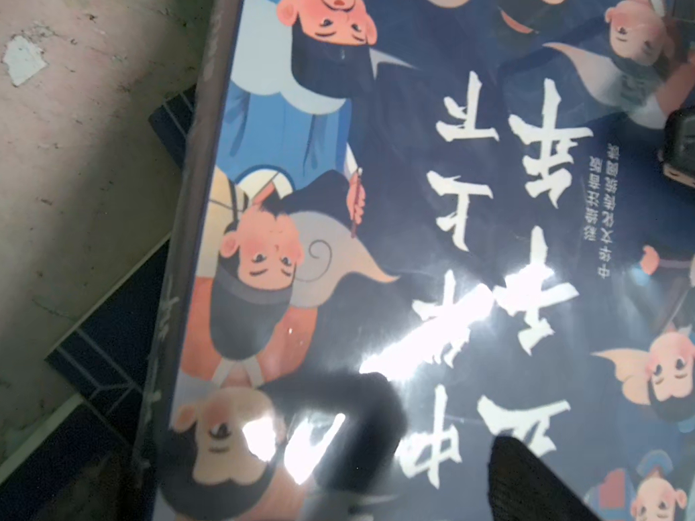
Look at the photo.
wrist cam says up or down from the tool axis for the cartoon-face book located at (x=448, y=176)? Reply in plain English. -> It's up.
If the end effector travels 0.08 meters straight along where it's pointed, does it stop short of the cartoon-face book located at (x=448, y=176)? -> No
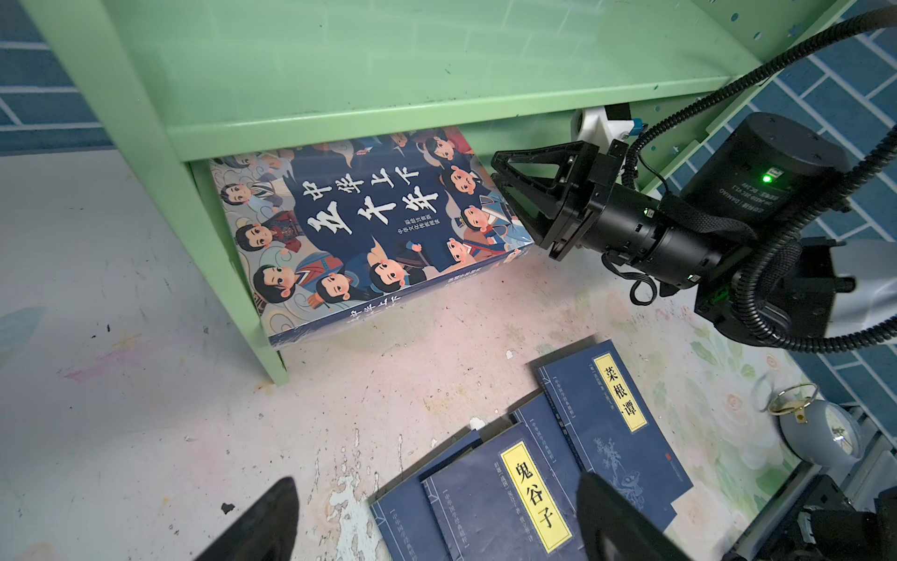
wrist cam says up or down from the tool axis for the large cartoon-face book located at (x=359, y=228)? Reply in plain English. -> It's up.
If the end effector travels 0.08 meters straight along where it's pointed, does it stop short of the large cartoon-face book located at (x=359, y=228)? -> Yes
